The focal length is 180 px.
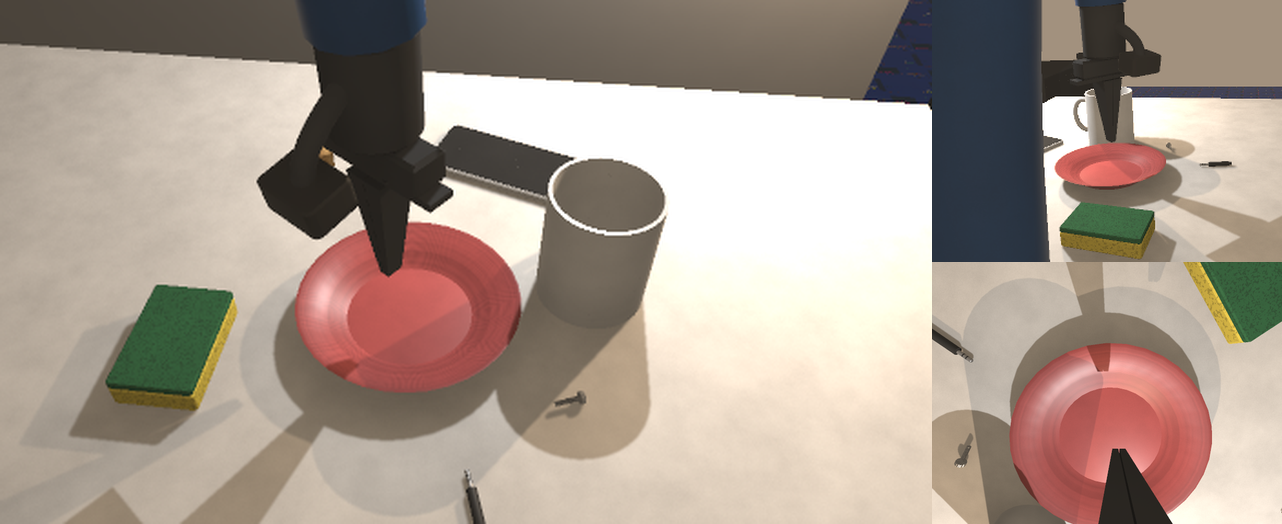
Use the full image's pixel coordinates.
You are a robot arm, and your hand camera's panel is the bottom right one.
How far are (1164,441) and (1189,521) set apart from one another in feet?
0.34

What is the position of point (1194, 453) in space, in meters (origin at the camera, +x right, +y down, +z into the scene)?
(0.078, 0.054, 0.162)

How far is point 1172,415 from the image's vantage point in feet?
0.54

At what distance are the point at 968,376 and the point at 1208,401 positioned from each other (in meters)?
0.22

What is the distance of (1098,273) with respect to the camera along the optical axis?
149 mm

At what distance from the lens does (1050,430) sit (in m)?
0.17

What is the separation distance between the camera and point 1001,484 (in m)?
0.19

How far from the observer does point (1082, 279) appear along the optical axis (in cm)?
15.0

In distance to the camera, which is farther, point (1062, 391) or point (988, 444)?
point (988, 444)

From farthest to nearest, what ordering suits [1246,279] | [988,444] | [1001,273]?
[988,444], [1001,273], [1246,279]

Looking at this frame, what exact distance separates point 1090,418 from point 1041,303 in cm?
10.8

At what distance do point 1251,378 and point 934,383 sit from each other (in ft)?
0.95

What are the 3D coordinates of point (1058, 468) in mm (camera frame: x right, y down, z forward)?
(-46, 72, 175)

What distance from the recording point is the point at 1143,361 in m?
0.14

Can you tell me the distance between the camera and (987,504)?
0.632 ft

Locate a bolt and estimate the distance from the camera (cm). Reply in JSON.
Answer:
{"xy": [962, 459], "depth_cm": 17.5}

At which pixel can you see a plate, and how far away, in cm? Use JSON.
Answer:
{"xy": [1103, 418], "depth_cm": 17.0}

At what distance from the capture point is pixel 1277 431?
6.96 inches

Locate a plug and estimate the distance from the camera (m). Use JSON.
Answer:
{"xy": [949, 345], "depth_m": 0.154}

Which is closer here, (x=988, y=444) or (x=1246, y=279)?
(x=1246, y=279)

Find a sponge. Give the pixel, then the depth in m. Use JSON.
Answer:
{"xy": [1240, 296], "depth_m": 0.130}
